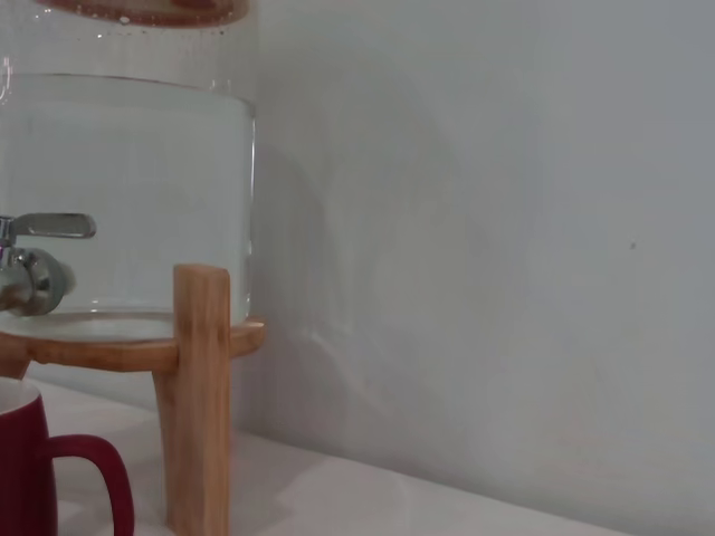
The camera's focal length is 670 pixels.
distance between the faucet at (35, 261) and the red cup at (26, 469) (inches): 3.9
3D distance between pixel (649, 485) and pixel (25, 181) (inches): 14.6
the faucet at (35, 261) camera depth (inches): 12.9
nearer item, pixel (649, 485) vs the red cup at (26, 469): red cup at (26, 469)
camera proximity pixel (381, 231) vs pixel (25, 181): pixel (25, 181)
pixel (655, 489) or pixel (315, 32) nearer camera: pixel (655, 489)
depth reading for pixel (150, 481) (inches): 17.1
